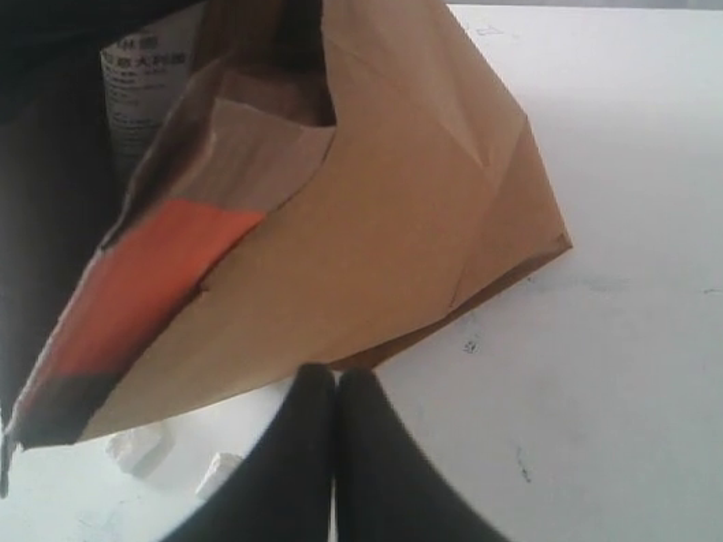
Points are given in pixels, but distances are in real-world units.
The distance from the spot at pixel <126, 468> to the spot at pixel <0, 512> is 7.3 cm.
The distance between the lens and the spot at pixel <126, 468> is 35.9 cm.
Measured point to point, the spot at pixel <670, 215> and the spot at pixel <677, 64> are 12.5 cm apart.
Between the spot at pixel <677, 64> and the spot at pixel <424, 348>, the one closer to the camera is the spot at pixel <424, 348>.
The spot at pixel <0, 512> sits 36.4 cm from the camera.
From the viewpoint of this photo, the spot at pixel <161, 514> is 34.2 cm away.
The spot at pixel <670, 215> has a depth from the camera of 37.5 cm.
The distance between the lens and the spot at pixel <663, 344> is 33.4 cm.
